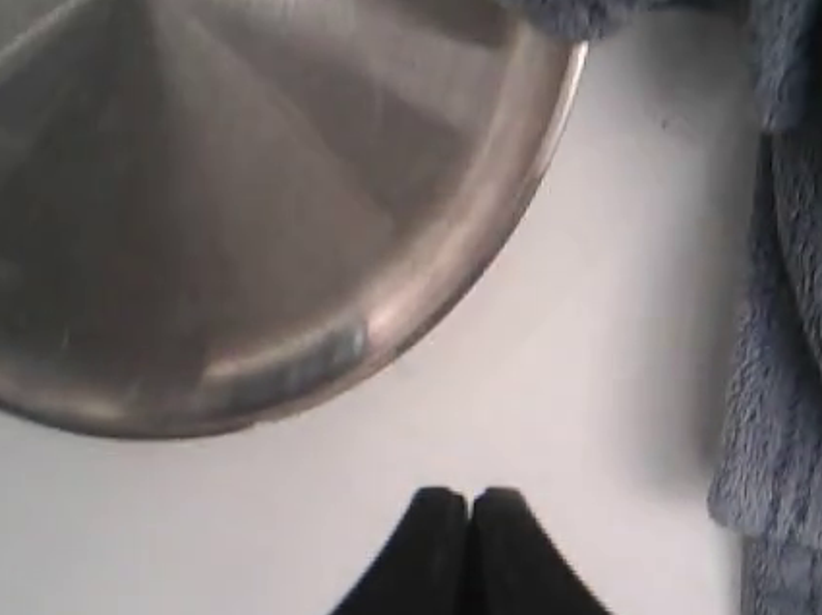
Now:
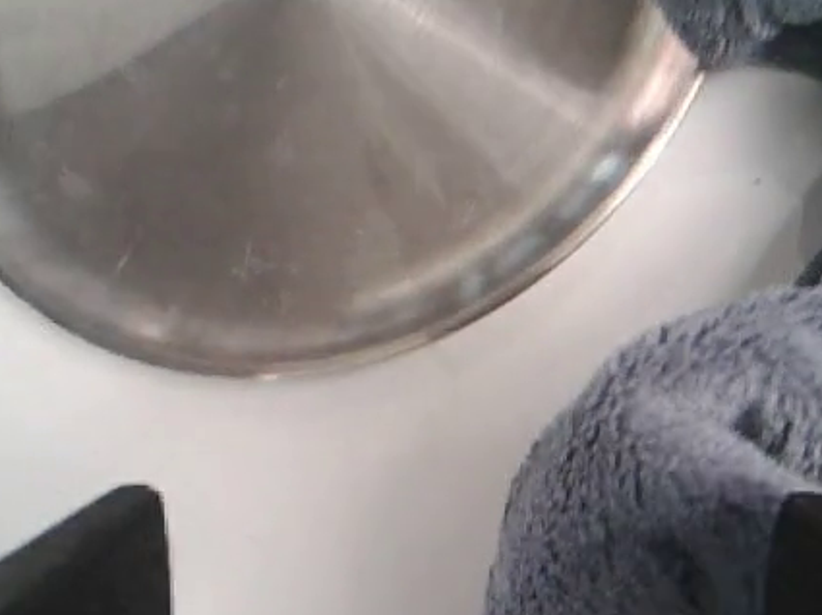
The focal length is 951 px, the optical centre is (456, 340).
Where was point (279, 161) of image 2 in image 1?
[185, 207]
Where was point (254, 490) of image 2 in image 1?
[258, 521]
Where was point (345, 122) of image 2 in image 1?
[239, 154]
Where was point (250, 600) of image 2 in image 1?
[284, 614]
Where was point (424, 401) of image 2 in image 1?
[392, 411]
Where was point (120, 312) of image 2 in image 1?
[81, 390]
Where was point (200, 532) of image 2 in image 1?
[221, 567]
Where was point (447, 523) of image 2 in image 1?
hidden
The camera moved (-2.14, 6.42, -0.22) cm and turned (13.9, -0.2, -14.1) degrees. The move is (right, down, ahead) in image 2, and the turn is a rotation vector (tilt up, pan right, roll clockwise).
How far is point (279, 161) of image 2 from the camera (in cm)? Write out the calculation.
Same point in image 1: (185, 207)
Lens distortion: small
Corrected for the turn = (185, 207) rotated by (-13.9, 0.2, 14.1) degrees = (204, 376)
Parallax in y = 376 − 161 = 215 px
Pixels from centre = 376 − 340 = 36 px
Depth = (focal length × move down − pixels from centre × move ahead) ÷ parallax = (951 × 6.42 − 36 × (-0.22)) ÷ 215 = (6105.42 − (-7.92)) ÷ 215 = 6113.34 ÷ 215 = 28.4 cm
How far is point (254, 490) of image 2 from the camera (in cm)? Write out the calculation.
Same point in image 1: (258, 521)
Lens distortion: small
Corrected for the turn = (258, 521) rotated by (-13.9, 0.2, 14.1) degrees = (176, 714)
Parallax in y = 714 − 490 = 224 px
Pixels from centre = 714 − 340 = 374 px
Depth = (focal length × move down − pixels from centre × move ahead) ÷ parallax = (951 × 6.42 − 374 × (-0.22)) ÷ 224 = (6105.42 − (-82.28)) ÷ 224 = 6187.7 ÷ 224 = 27.6 cm
